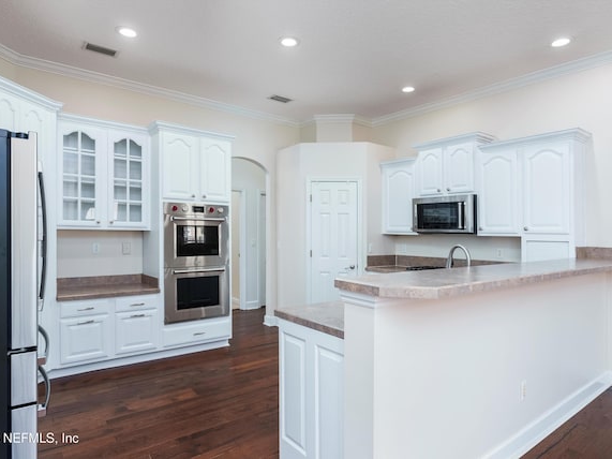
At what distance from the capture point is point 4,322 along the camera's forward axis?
1455 millimetres

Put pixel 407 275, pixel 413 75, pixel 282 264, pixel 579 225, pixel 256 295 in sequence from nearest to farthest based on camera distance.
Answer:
pixel 407 275
pixel 579 225
pixel 413 75
pixel 282 264
pixel 256 295

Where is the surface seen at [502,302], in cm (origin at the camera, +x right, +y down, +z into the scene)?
(113, 42, 221)

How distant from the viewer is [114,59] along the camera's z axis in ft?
12.1

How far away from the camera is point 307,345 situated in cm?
202

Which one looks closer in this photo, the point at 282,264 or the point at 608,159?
the point at 608,159

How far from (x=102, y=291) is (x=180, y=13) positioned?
267cm

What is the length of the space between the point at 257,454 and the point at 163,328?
2.15m

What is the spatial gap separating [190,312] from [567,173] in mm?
3965

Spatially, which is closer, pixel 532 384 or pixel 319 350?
pixel 319 350

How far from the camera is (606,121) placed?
3.53 metres

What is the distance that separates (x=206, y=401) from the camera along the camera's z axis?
10.1 ft

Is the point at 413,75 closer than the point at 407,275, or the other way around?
the point at 407,275

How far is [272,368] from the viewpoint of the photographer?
3822 mm

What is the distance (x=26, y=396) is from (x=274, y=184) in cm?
431

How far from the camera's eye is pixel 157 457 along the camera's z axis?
90.9 inches

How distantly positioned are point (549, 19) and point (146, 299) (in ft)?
14.3

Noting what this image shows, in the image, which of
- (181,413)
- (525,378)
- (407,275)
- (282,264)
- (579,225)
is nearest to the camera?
(407,275)

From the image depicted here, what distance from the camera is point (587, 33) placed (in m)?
3.18

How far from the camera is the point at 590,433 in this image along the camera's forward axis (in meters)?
2.62

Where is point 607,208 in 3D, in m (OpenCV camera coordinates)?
(2.73, -0.19, 3.50)

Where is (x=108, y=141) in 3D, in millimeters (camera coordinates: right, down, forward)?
(-2045, -917, 3962)

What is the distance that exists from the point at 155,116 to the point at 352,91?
2.34m
